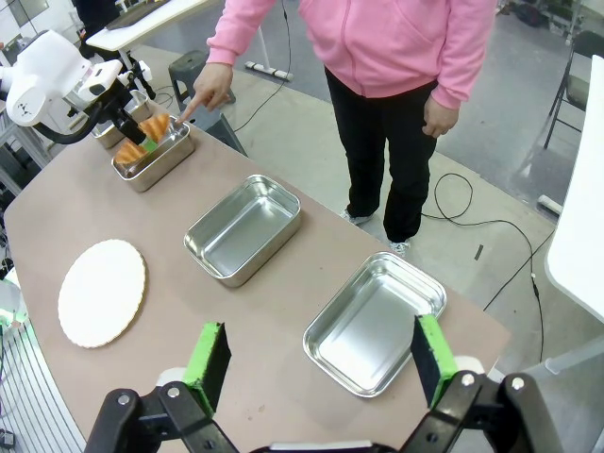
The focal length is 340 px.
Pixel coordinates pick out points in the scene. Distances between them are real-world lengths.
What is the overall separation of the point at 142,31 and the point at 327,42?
2.939ft

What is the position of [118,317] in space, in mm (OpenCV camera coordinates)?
(-324, 148, 526)

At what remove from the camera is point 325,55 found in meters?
0.757

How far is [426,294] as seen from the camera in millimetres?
455

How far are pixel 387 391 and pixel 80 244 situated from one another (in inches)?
26.61

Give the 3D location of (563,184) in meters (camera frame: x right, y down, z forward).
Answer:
(1.522, -0.286, 1.555)

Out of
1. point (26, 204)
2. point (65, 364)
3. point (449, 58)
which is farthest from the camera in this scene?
point (26, 204)

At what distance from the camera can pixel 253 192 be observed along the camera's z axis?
1.989ft

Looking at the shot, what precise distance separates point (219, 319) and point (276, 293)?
0.099 m

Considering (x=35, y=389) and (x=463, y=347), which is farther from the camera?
(x=35, y=389)

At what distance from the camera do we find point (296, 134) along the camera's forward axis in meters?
2.067

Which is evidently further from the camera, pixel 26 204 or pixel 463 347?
pixel 26 204

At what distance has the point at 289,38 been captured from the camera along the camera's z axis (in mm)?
2759

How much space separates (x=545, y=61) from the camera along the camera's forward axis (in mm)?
2238

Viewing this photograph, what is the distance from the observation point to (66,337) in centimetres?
53.1

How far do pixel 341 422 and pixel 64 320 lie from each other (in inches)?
21.17

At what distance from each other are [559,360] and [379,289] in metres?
0.656

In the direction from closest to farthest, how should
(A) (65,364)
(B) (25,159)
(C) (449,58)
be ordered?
1. (A) (65,364)
2. (C) (449,58)
3. (B) (25,159)

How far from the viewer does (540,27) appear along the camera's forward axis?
8.594 ft

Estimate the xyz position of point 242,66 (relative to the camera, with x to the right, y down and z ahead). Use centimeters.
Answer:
(-51.8, -142.6, 263.9)

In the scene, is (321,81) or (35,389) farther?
(321,81)

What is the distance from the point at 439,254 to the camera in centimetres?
147.7

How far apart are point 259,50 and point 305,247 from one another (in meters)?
2.725
